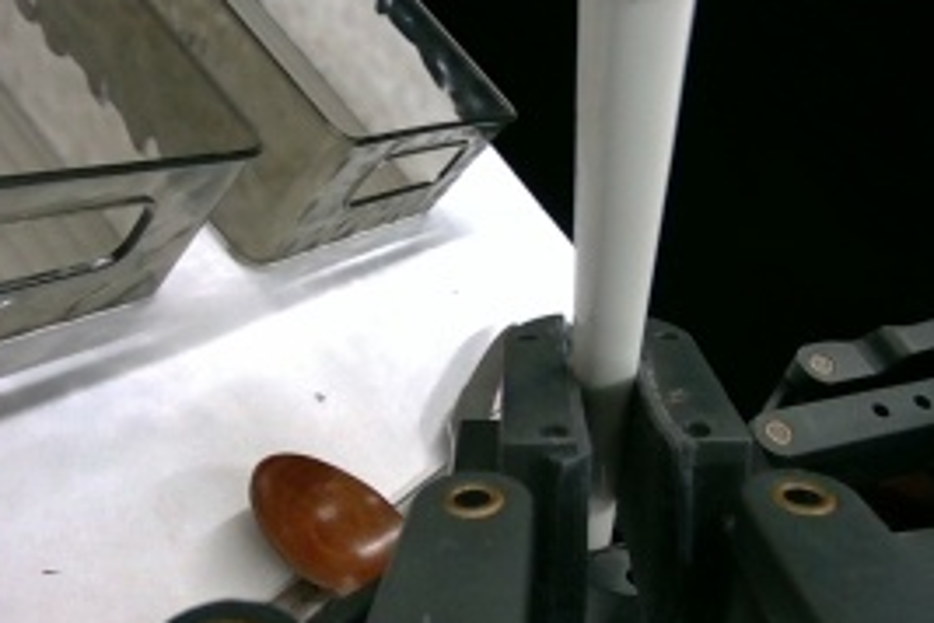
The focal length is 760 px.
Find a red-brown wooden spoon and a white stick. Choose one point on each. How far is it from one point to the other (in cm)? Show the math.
Red-brown wooden spoon: pixel (330, 523), depth ≈ 23.4 cm
White stick: pixel (617, 82), depth ≈ 6.4 cm
Difference across the image ≈ 10.6 cm
Depth difference = 23.4 - 6.4 = 17.0 cm
Total distance = √(difference across the image² + depth difference²) = √(10.6² + 17.0²) = 20.0 cm
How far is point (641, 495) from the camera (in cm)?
8.8
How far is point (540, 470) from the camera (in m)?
0.077
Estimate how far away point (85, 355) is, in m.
0.239
